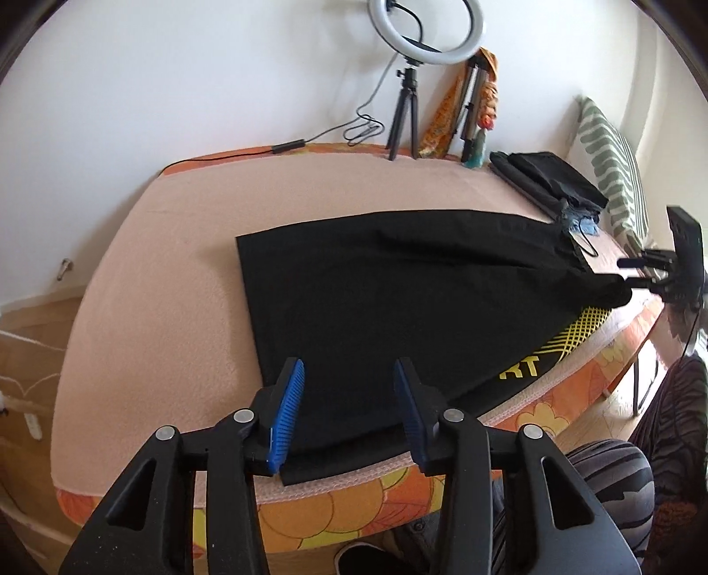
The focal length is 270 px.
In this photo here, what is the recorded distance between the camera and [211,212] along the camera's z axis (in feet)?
1.016

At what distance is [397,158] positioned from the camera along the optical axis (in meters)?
0.519

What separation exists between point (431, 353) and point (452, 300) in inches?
2.54

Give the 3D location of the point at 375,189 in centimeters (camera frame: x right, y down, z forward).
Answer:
(3.5, -15.7, 39.1)

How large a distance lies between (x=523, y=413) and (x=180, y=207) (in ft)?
1.504

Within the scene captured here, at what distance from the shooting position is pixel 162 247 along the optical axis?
0.847 ft

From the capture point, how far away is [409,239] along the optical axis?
0.277m

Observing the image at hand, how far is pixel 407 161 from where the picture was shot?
51.4cm

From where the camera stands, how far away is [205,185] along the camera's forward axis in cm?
36.2

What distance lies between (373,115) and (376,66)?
123 millimetres

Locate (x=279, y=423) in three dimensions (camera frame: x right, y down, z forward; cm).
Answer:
(-2.2, 3.9, 7.4)

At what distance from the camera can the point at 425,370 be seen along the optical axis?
0.618 ft

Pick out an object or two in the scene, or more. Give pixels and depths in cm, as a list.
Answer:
- bed (146, 310): 20.0 cm
- pants (398, 301): 23.4 cm

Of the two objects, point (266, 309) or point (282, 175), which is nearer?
point (266, 309)

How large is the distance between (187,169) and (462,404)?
55.5 centimetres

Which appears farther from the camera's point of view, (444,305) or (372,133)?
(372,133)

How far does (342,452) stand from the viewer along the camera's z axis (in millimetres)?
144

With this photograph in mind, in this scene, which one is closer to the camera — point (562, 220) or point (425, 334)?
point (425, 334)
